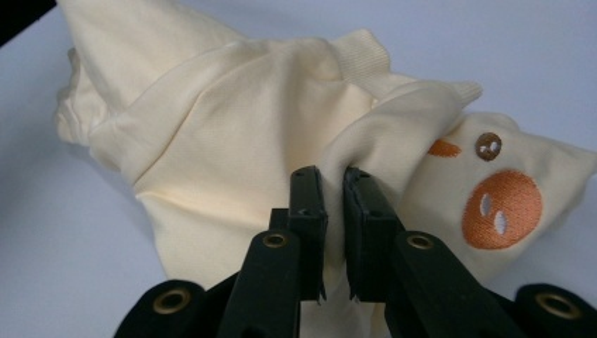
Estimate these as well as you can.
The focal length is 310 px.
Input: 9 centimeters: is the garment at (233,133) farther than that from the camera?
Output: Yes
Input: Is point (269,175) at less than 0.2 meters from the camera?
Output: Yes
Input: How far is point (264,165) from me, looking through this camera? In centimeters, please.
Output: 12.8 centimeters
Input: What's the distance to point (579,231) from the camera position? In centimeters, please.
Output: 14.7 centimeters
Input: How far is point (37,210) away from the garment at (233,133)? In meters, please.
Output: 0.213 meters
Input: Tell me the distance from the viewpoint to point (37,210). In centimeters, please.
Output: 24.1 centimeters
